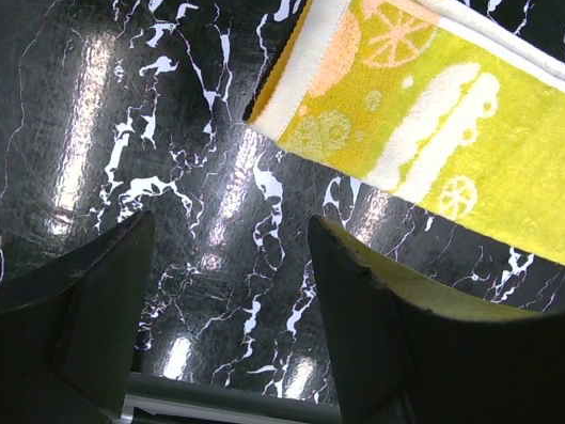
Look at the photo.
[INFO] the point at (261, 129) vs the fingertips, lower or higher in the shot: higher
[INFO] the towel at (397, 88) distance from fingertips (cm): 17.1
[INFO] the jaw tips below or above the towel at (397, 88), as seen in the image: below
